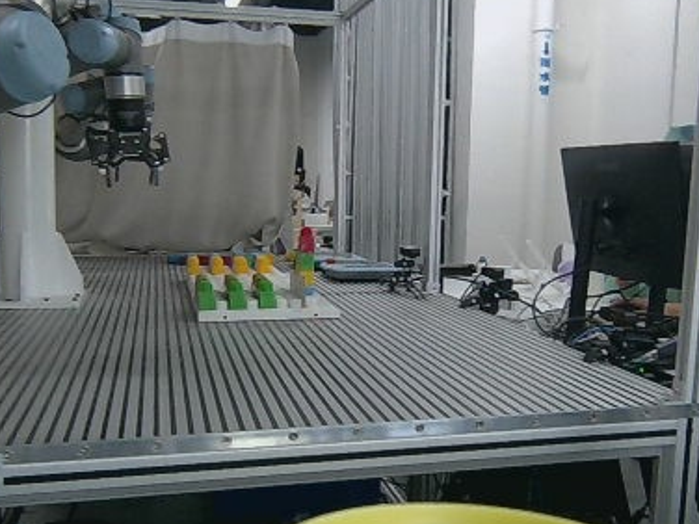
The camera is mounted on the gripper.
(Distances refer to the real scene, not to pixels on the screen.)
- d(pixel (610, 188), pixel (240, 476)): 4.4 feet
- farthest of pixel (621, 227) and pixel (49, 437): pixel (621, 227)
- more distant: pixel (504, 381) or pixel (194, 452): pixel (504, 381)
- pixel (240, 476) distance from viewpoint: 3.3 feet
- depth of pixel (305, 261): 6.3 feet
